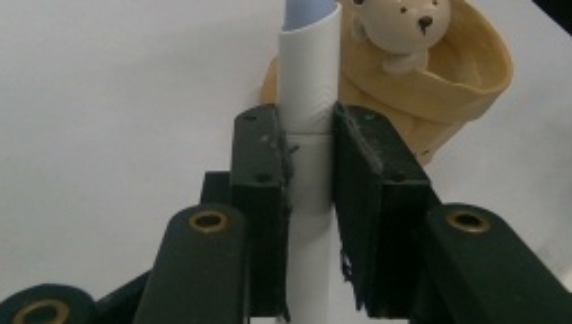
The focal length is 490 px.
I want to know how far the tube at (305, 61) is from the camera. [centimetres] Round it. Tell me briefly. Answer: The depth is 10 cm.
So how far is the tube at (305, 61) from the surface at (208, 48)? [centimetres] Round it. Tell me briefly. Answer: approx 16 cm
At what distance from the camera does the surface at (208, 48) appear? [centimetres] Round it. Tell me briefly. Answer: The depth is 25 cm.
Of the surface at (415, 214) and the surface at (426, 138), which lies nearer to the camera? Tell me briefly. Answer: Closer: the surface at (415, 214)
